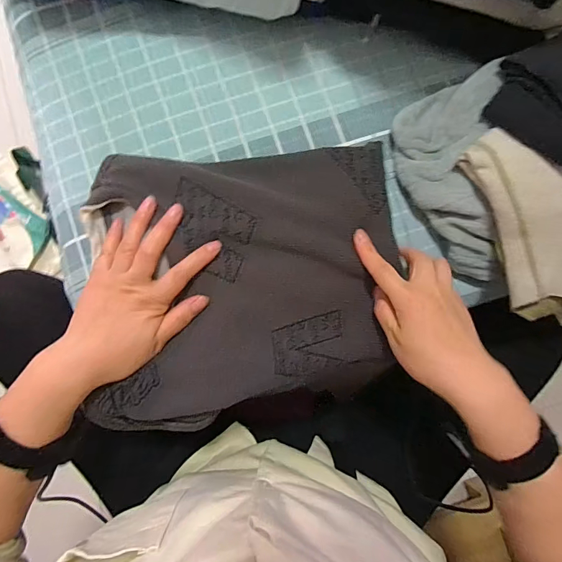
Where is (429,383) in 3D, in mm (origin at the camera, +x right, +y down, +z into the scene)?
(127, 87, 326)

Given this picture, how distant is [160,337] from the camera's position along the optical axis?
353 millimetres

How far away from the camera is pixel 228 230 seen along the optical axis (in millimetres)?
367

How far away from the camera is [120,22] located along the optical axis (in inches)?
18.11

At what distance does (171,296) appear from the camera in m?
0.358

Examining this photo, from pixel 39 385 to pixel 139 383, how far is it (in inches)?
3.05

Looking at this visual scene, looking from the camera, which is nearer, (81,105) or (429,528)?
(81,105)

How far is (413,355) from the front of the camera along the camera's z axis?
1.094ft

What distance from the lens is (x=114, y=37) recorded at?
45.7 cm

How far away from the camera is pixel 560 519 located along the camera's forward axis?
0.977ft

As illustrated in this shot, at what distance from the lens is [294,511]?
0.278m

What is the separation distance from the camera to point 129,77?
0.449m

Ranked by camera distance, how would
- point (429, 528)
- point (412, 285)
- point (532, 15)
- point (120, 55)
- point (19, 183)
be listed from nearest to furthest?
point (412, 285), point (532, 15), point (120, 55), point (429, 528), point (19, 183)

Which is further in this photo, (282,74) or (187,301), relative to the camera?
(282,74)

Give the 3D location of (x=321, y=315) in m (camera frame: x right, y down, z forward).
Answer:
(0.039, 0.034, 0.377)

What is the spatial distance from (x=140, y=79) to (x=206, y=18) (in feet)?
0.353

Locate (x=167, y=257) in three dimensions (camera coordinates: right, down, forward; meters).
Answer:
(-0.107, -0.022, 0.361)

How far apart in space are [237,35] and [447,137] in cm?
27.2

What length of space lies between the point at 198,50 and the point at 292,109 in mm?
133

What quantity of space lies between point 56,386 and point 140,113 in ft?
1.015

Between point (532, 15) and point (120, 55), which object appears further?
point (120, 55)

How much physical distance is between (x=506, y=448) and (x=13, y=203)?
3.257ft

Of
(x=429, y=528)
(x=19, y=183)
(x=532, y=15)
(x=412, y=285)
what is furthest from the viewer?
(x=19, y=183)
